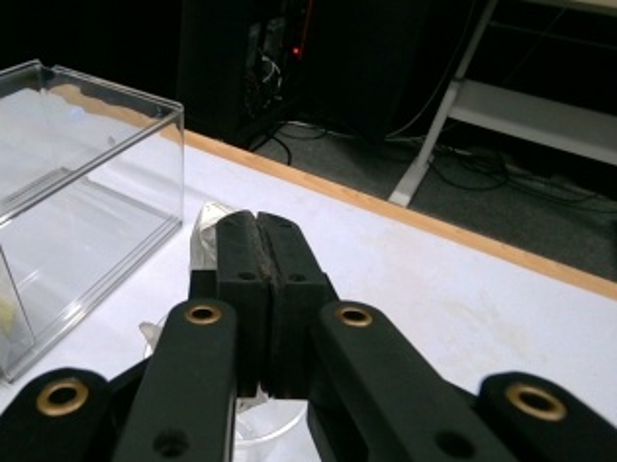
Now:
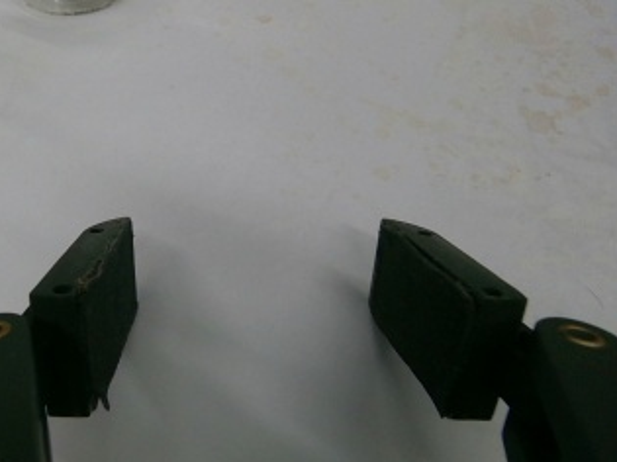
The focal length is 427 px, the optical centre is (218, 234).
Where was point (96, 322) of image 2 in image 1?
on the gripper
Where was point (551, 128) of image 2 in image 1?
out of view
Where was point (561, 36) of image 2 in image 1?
out of view
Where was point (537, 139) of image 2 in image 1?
out of view
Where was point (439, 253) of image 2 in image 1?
on the gripper
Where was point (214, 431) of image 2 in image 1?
out of view
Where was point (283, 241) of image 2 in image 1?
out of view
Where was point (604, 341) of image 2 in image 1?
on the gripper
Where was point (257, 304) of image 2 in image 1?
out of view
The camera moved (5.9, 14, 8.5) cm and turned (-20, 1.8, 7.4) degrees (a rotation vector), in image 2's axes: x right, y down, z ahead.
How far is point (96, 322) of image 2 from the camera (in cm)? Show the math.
In image 1: it moves with the camera, so can't triangulate
Estimated depth ~ 7.0 cm
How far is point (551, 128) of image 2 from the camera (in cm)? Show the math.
In image 1: out of view, so can't triangulate
Estimated depth ~ 13.9 cm
